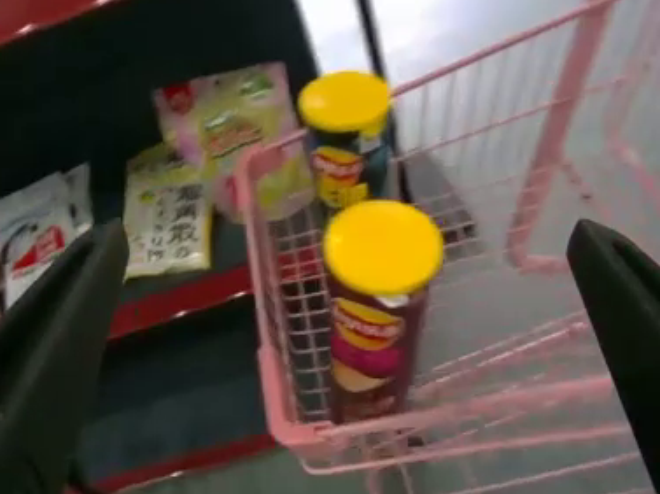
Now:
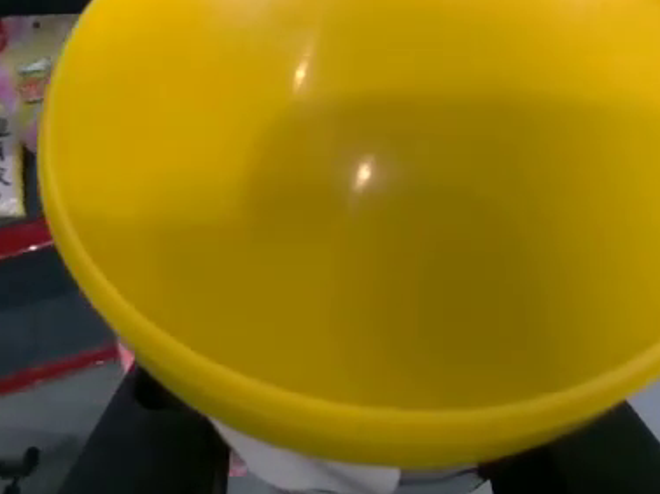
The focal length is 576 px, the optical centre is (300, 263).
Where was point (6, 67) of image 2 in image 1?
[193, 126]
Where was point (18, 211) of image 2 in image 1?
[204, 264]
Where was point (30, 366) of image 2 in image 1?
[227, 440]
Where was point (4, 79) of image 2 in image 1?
[191, 138]
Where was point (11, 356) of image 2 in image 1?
[211, 429]
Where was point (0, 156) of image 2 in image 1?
[193, 216]
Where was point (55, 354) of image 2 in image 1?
[250, 429]
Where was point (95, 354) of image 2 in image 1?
hidden
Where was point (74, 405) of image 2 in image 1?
[269, 487]
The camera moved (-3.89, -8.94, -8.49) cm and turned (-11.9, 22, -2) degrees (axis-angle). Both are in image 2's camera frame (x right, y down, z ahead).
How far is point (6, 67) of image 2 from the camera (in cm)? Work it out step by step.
Same point in image 1: (193, 126)
Lens distortion: small
Corrected for the turn = (193, 126) rotated by (11.9, -22, 2) degrees = (-81, -57)
Disparity in y = -57 − 67 = -124 px
Pixels from centre = -57 − 263 = -320 px
Depth = (focal length × move down − pixels from centre × move ahead) / disparity = (576 × (-8.94) − (-320) × (-8.49)) / (-124) = (-5149.44 − 2716.8) / (-124) = -7866.24 / (-124) = 63.4 cm
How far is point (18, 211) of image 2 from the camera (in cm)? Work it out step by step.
Same point in image 1: (204, 264)
Lens distortion: small
Corrected for the turn = (204, 264) rotated by (11.9, -22, 2) degrees = (-57, 123)
Disparity in y = 123 − 211 = -88 px
Pixels from centre = 123 − 263 = -140 px
Depth = (focal length × move down − pixels from centre × move ahead) / disparity = (576 × (-8.94) − (-140) × (-8.49)) / (-88) = (-5149.44 − 1188.6) / (-88) = -6338.04 / (-88) = 72.0 cm
